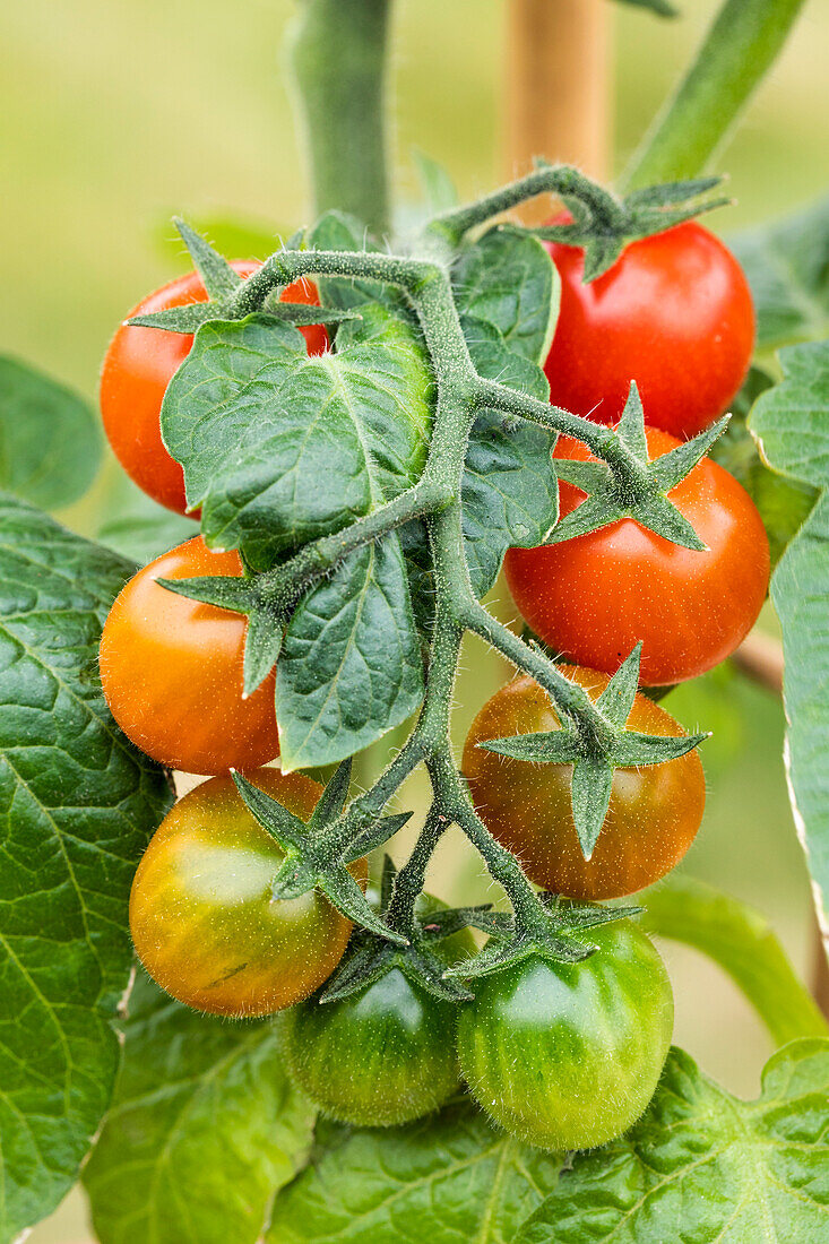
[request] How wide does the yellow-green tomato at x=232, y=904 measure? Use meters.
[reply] 0.027
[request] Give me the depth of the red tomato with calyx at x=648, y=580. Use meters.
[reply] 0.221
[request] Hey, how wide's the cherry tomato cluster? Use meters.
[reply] 0.074
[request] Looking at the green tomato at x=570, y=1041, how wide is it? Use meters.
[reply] 0.026
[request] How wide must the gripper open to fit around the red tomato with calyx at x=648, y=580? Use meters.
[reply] 0.031
